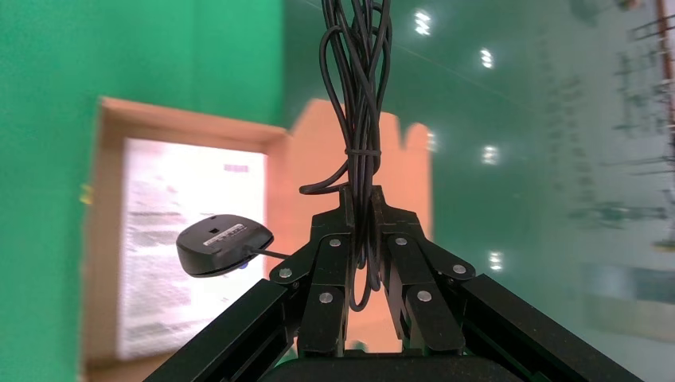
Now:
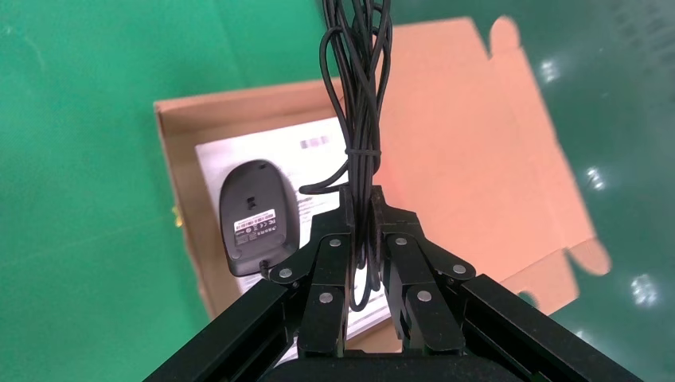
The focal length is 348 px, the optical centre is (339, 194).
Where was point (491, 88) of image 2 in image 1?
[396, 174]
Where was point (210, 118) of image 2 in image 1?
[150, 121]
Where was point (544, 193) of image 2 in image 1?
hidden
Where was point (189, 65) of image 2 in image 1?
[149, 67]
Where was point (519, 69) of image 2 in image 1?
[423, 166]
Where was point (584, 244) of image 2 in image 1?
hidden
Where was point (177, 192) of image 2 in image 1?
[95, 175]
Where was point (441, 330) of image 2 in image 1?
on the gripper
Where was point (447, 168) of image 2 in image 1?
hidden
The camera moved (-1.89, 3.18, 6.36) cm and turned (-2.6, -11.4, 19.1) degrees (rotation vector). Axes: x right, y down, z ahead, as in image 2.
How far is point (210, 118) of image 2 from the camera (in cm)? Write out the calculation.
Same point in image 1: (150, 121)
Lens distortion: small
Without the rotation = (150, 121) rotated by (2.6, 11.4, -19.1) degrees = (216, 162)
Parallax in y = 162 - 118 = 44 px
Pixels from centre = 162 - 194 = -32 px
Depth = (focal length × move down - pixels from centre × move ahead) / parallax = (348 × 3.18 - (-32) × 6.36) / 44 = (1106.64 - (-203.52)) / 44 = 1310.16 / 44 = 29.8 cm
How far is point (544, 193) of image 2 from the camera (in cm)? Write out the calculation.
Same point in image 1: hidden, so can't triangulate
Depth by eye ≈ 38.3 cm
